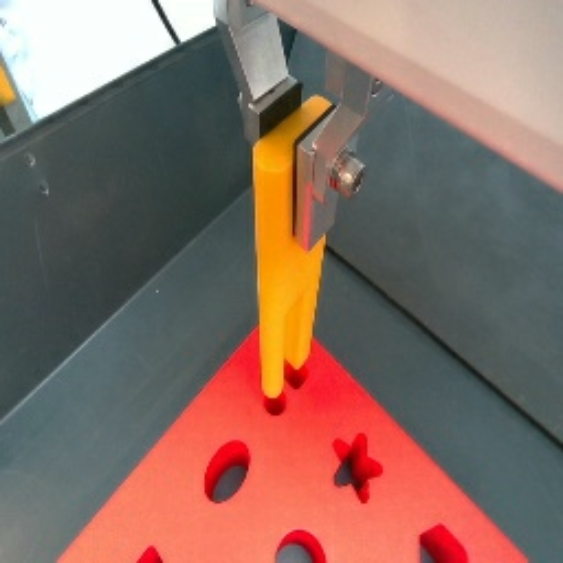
### Point x=520, y=467 — depth? Roughly is fine. Tell me briefly.
306 mm from the camera.

### How far off is point x=69, y=476 from point x=522, y=203? Roughly is fine. Tell me briefly.
My estimate is 442 mm.

### What distance is point x=166, y=227 from the camera at? Roughly is fine. Tell me briefly.
Approximately 380 mm.

### Measure the straight-line distance from point x=166, y=227 to point x=218, y=438. Roughly is fine. Tell me briefly.
They're about 198 mm apart.

### Compute the depth of point x=69, y=476 in camera coordinates. Roughly is fine. Tell me briefly.
Around 285 mm.

### Point x=520, y=467 is how far from point x=190, y=425? Roughly is fine. Tell me briefly.
Estimated: 292 mm.

